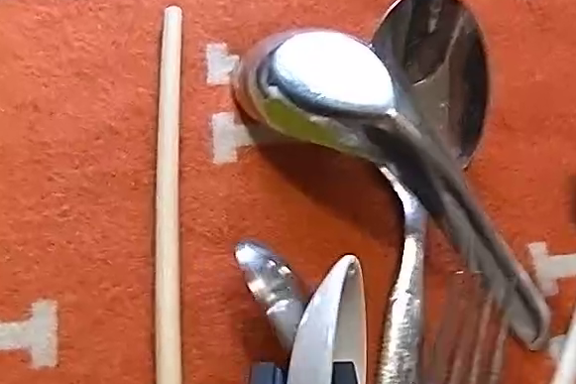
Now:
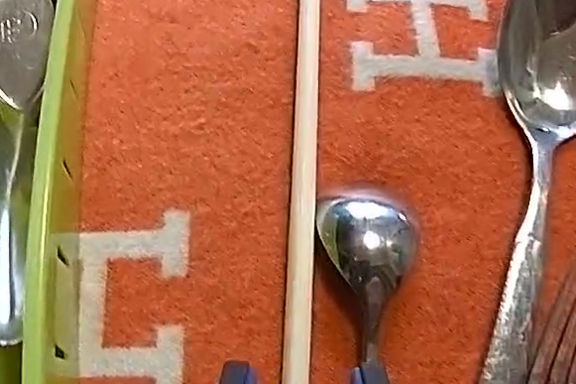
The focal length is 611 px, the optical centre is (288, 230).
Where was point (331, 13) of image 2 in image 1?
[192, 88]
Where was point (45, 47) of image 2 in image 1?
out of view
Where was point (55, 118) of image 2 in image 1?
out of view
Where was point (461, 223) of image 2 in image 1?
hidden
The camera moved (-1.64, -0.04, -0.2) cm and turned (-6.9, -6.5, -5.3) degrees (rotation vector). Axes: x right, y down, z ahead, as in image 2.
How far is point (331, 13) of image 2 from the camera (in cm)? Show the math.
In image 1: (192, 88)
Lens distortion: too large to triangulate
Depth by eye ≈ 17.1 cm
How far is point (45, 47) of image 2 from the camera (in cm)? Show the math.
In image 1: out of view, so can't triangulate
Depth by eye ≈ 14.7 cm
